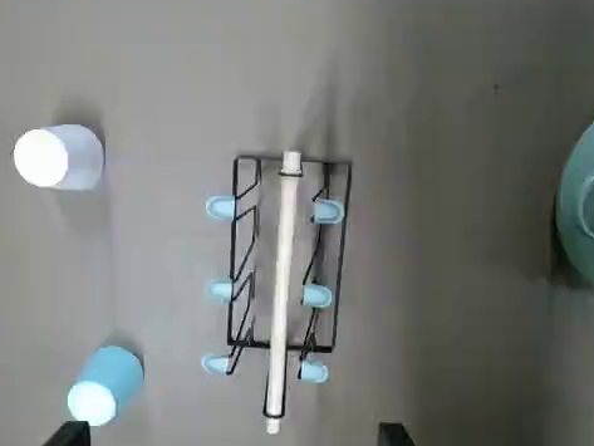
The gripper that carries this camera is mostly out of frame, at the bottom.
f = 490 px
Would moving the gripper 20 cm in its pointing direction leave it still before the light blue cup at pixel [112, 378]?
yes
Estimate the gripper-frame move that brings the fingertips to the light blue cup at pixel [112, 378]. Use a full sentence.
Shift 17.3 cm to the left, 12.3 cm down and 39.1 cm forward.
